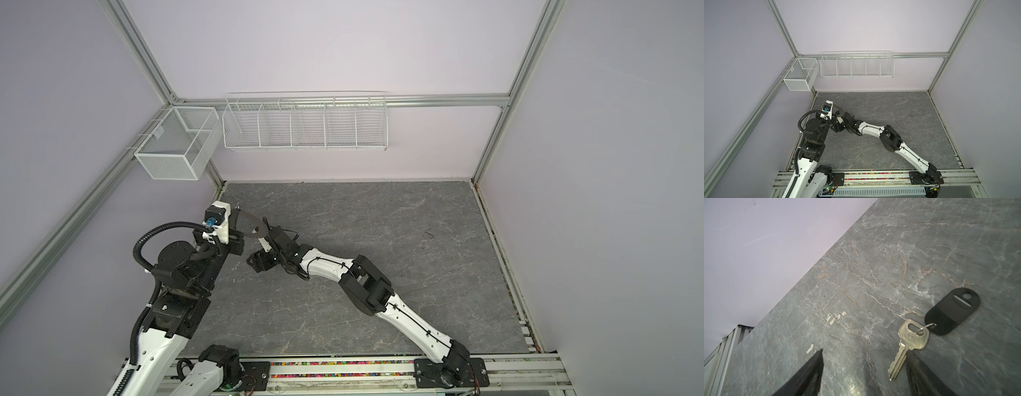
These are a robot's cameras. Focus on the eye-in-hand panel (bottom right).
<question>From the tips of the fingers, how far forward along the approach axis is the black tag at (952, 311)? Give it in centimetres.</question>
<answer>Roughly 1.7 centimetres.</answer>
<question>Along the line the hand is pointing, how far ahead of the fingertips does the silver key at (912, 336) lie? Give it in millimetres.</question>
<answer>Close to 14 millimetres.</answer>
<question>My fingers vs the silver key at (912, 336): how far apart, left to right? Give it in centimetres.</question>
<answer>I'd say 4.7 centimetres to the right.</answer>
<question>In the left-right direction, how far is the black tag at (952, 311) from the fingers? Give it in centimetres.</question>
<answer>7.8 centimetres to the right, roughly.</answer>
